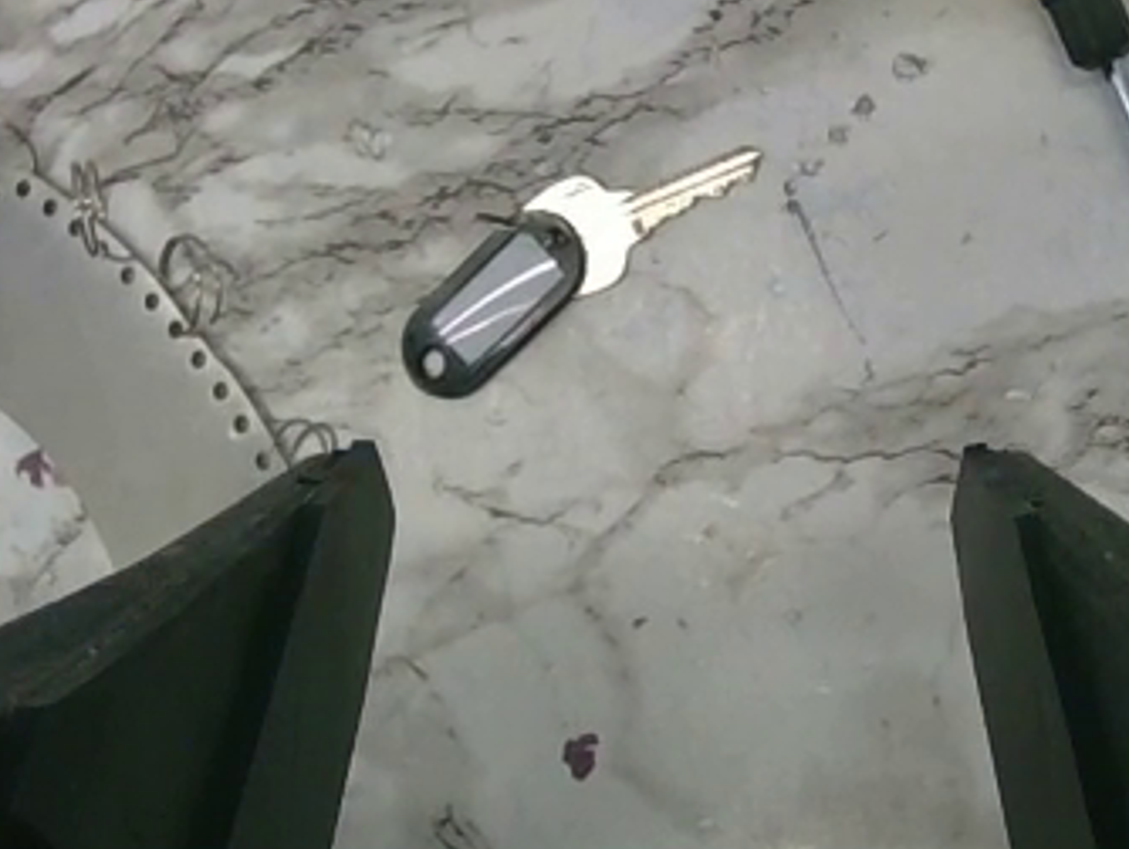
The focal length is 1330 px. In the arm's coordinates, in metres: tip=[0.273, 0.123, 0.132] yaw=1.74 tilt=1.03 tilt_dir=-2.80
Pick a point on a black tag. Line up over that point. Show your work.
Black tag: at (485, 309)
Spot straight below the gripper: (860, 491)
Gap right in the image ≈ -0.079 m
Gap up in the image ≈ 0.040 m
Image right, in the arm's axes = (cos(yaw), sin(yaw)) = (cos(1.74), sin(1.74)) = (-0.168, 0.986)
Image up, in the arm's axes = (-sin(yaw), cos(yaw)) = (-0.986, -0.168)
Move = gap right * image right + gap up * image up = -0.079 * (-0.168, 0.986) + 0.040 * (-0.986, -0.168) = (-0.026, -0.085) m
Target = tip + move = (0.273, 0.123) + (-0.026, -0.085) = (0.247, 0.038) m
Distance to move = sqrt((-0.026)^2 + (-0.085)^2) = 0.089 m
Lined up already (within 0.02 m)? 0.089 >= 0.02, so no
